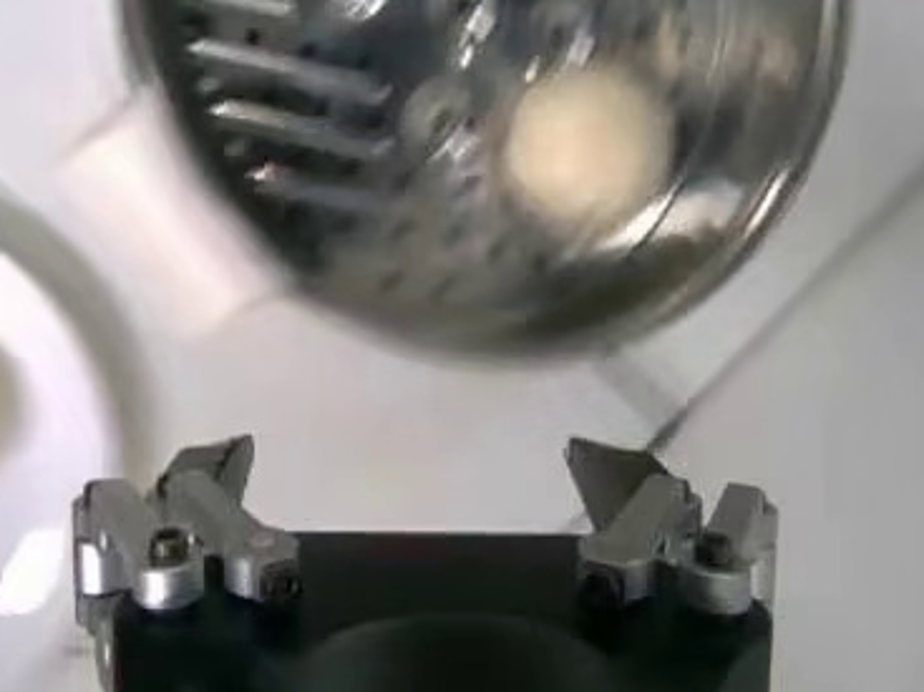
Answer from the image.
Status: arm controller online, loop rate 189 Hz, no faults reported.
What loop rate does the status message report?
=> 189 Hz
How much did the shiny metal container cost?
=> The photo can't tell us that.
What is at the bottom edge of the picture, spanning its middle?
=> A black robot gripper with silvery metal fingers
Does the object at column 580, row 149 measure wider than 50 mm across? Write 1 for yes and 0 for no.
=> 1
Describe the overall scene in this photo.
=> A gripper with two open metal jaws faces a pale surface. Ahead of it is a shiny, round metal container with holes in it, holding a pale round item. Part of a white round object shows at the left edge, and much of the view is blurry.
